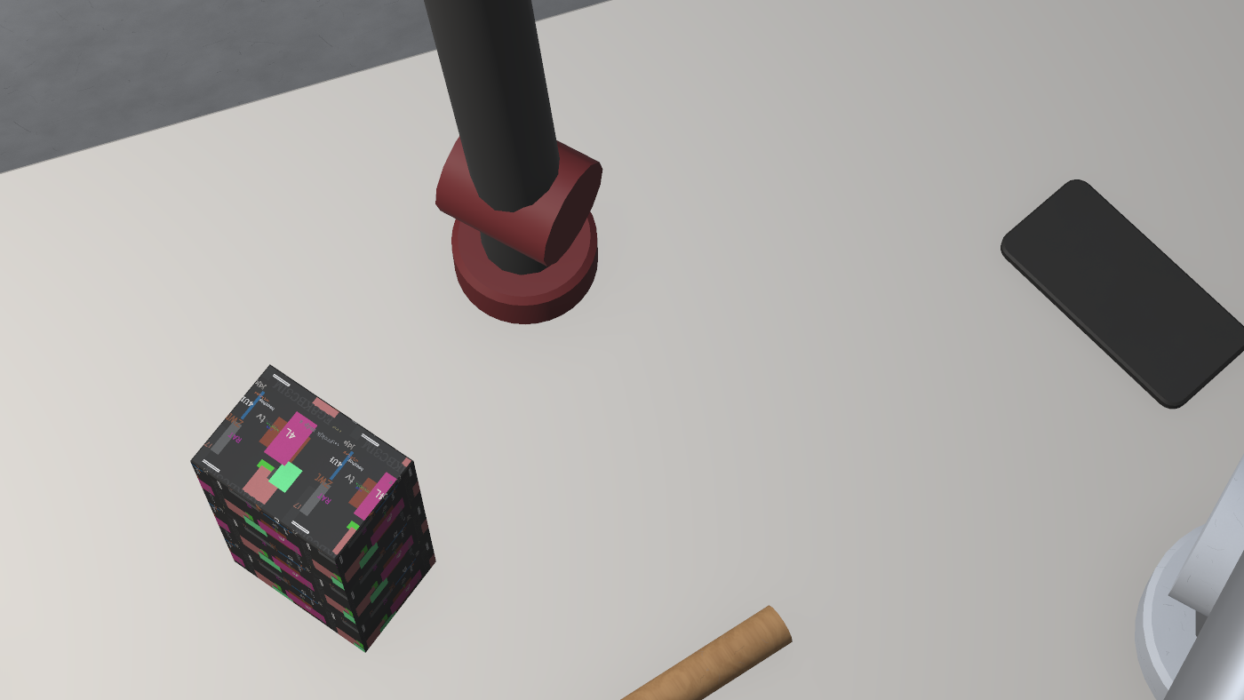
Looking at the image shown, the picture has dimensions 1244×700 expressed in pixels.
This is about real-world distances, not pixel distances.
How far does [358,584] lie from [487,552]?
128 millimetres

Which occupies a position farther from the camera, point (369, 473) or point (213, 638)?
point (213, 638)

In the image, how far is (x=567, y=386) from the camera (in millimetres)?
1554

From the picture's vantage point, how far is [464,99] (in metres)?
1.334

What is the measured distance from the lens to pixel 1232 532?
1.316 m

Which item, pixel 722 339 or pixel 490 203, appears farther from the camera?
pixel 722 339

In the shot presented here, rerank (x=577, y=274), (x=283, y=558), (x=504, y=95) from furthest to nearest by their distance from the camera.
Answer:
(x=577, y=274), (x=283, y=558), (x=504, y=95)

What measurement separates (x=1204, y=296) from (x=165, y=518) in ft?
2.057

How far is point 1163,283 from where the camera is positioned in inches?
61.75

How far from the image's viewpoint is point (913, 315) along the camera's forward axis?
1.570 m

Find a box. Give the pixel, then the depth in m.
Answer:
[317,507], 1.352 m

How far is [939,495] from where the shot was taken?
5.002 feet

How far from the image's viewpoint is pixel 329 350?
5.132ft

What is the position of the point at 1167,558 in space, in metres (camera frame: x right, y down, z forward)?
(0.306, 0.117, 1.473)

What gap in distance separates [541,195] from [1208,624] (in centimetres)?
49.3

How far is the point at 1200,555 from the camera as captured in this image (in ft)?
4.345

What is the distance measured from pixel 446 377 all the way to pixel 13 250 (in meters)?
0.278

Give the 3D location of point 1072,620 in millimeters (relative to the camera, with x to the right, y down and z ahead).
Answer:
(256, 154, 1494)
